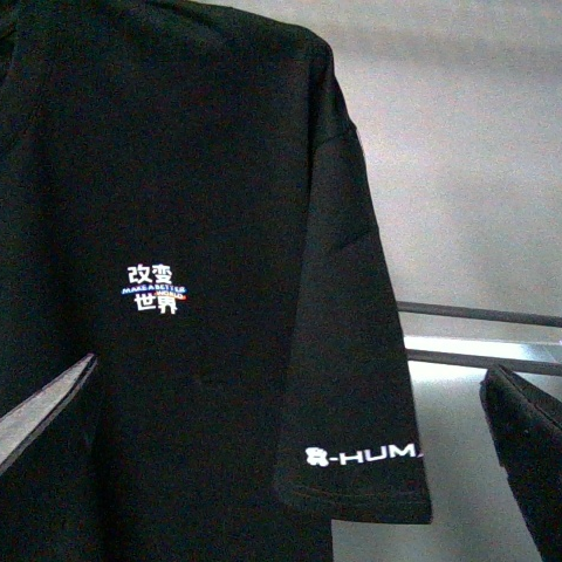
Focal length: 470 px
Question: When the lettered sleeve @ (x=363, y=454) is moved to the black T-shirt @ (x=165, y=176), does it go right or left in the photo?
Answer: left

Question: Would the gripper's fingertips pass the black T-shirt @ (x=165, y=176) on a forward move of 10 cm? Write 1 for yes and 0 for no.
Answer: 0

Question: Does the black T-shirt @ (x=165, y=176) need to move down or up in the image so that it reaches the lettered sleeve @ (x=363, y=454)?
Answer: down

